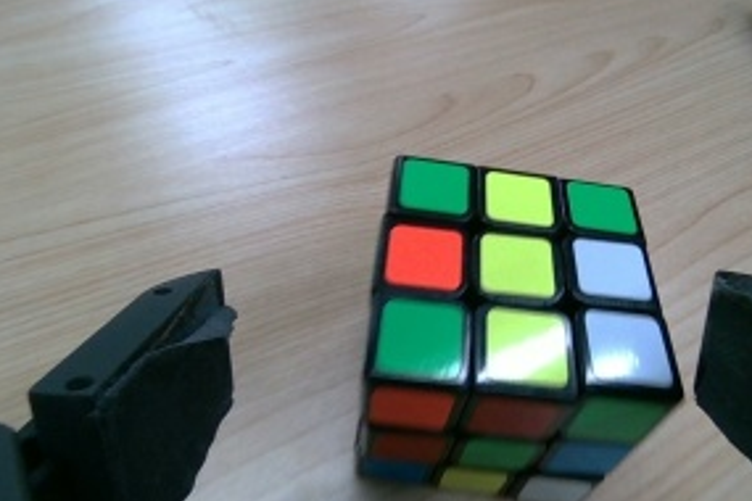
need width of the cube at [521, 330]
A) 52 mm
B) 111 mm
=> A
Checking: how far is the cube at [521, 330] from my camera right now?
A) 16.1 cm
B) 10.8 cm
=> B
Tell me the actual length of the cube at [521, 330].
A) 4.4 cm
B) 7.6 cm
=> B
